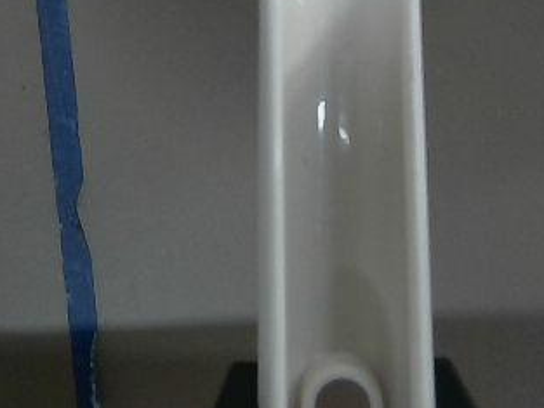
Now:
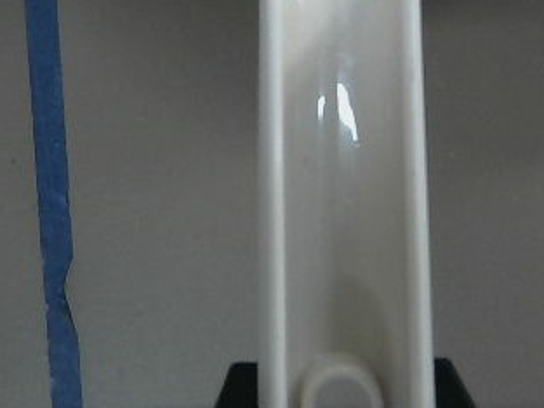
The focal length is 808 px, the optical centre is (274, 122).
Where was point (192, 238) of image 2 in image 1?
[196, 157]
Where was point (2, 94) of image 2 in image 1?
[11, 24]
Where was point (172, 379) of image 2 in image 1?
[181, 291]
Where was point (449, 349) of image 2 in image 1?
[440, 255]
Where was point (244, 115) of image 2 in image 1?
[242, 38]
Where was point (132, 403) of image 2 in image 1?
[144, 315]
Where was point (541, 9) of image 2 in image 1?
out of view
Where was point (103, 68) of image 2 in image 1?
out of view
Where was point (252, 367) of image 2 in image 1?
on the gripper
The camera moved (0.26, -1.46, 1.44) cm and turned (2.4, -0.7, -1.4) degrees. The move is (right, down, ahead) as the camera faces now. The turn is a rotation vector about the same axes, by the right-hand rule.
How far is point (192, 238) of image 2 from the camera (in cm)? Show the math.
Match in image 1: (196, 157)
Lens distortion: small
With the camera's turn undone = (196, 157) rotated by (-2.4, 0.7, 1.4) degrees = (205, 189)
Parallax in y = 189 - 238 = -49 px
Pixels from centre = 189 - 122 = 67 px
Depth = (focal length · move down - pixels from centre · move ahead) / parallax = (808 · (-1.46) - 67 · 1.44) / (-49) = (-1179.68 - 96.48) / (-49) = -1276.16 / (-49) = 26.0 cm
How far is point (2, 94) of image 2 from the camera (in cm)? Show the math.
Match in image 1: (11, 24)
Lens distortion: small
With the camera's turn undone = (11, 24) rotated by (-2.4, 0.7, 1.4) degrees = (25, 52)
Parallax in y = 52 - 94 = -42 px
Pixels from centre = 52 - 122 = -70 px
Depth = (focal length · move down - pixels from centre · move ahead) / parallax = (808 · (-1.46) - (-70) · 1.44) / (-42) = (-1179.68 - (-100.8)) / (-42) = -1078.88 / (-42) = 25.7 cm
